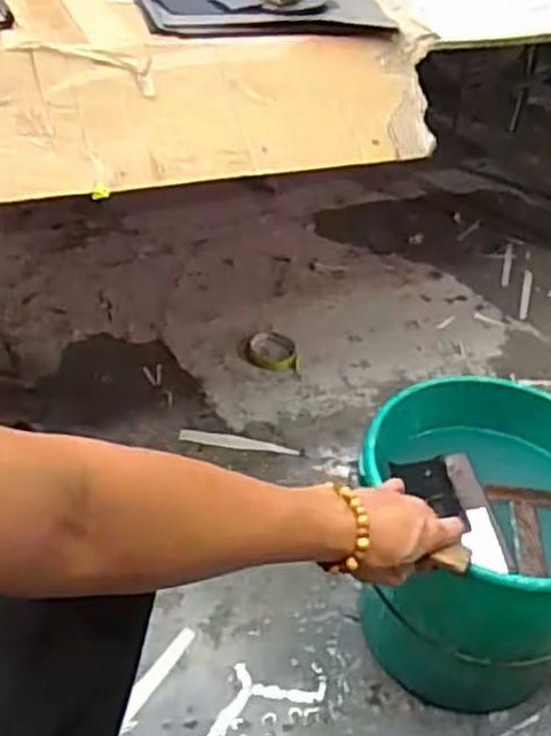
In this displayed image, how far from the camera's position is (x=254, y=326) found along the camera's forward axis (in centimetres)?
130.7

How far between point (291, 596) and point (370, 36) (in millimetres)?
675

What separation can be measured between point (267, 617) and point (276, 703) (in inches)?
3.88

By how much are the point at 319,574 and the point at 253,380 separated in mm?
375

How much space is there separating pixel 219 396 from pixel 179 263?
1.357ft

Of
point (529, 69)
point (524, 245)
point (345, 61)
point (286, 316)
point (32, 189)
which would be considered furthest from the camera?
point (529, 69)

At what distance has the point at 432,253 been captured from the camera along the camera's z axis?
157.3 cm

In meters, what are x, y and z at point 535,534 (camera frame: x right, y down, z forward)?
(0.269, 0.171, 0.770)

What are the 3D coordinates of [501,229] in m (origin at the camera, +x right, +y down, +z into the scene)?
(0.518, -0.317, 1.658)

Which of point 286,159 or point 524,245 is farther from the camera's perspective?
point 524,245

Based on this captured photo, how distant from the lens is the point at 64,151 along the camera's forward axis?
2.297ft

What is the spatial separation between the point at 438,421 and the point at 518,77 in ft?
5.65

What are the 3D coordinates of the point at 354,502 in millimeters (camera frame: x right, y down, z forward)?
(63, 105, 591)

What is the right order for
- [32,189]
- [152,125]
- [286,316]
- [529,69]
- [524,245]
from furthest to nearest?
[529,69]
[524,245]
[286,316]
[152,125]
[32,189]

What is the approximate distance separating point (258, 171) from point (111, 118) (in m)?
0.15

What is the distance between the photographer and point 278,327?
131.4 centimetres

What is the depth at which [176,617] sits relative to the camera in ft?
2.90

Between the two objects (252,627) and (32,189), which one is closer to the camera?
(32,189)

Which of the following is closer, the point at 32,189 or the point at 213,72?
the point at 32,189

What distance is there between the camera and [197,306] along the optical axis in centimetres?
136.5

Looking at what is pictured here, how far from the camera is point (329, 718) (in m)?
0.81

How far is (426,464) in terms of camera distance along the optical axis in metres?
0.83

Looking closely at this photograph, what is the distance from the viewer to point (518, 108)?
2.19 m
